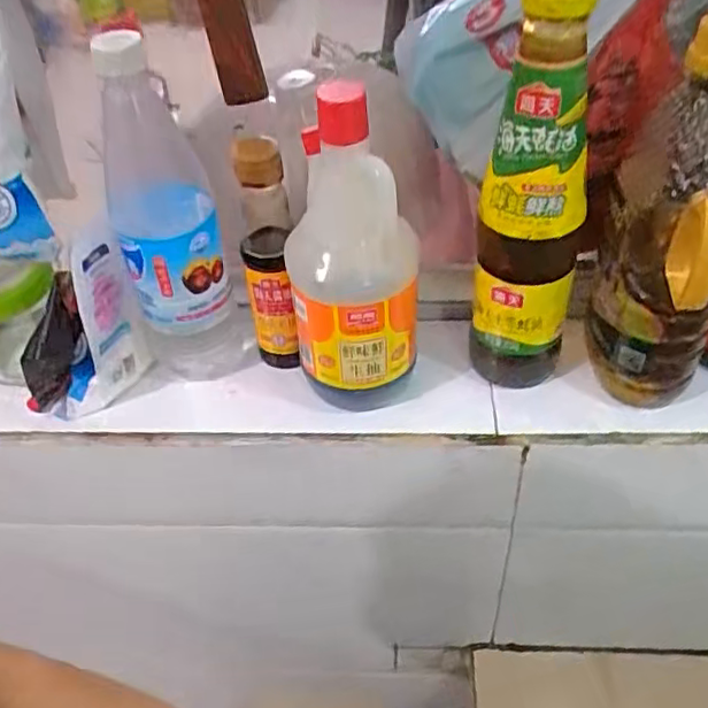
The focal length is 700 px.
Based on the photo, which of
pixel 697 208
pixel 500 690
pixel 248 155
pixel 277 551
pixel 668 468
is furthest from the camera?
pixel 500 690

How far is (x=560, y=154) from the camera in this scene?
393mm

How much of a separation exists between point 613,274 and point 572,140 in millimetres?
104

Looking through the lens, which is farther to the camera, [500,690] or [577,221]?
[500,690]

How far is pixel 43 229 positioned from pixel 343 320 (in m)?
0.223

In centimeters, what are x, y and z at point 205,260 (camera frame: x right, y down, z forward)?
(-10.0, -6.3, 46.9)

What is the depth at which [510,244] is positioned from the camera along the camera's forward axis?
43.6cm

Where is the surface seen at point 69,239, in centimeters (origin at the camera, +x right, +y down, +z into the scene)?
(-22.1, -8.9, 54.0)

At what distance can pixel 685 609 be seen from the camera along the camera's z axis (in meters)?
0.656

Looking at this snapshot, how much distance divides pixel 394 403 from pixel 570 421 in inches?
5.26

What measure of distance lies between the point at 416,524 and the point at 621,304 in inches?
9.58

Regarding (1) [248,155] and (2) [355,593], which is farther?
(2) [355,593]

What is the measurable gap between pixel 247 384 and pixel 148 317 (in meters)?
0.092

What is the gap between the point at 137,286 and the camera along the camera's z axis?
48.8 centimetres

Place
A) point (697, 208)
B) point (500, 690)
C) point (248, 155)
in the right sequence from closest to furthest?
point (697, 208) < point (248, 155) < point (500, 690)

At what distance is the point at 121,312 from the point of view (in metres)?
0.507

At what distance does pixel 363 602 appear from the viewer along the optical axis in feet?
2.219

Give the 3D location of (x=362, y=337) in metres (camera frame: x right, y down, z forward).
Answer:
(0.006, -0.011, 0.455)

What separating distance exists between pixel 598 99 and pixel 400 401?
0.824 ft

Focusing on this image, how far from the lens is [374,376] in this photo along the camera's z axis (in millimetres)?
479

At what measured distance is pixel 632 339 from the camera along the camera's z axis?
45.6cm

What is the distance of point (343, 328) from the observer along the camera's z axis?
45.0 centimetres

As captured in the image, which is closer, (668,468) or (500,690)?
(668,468)
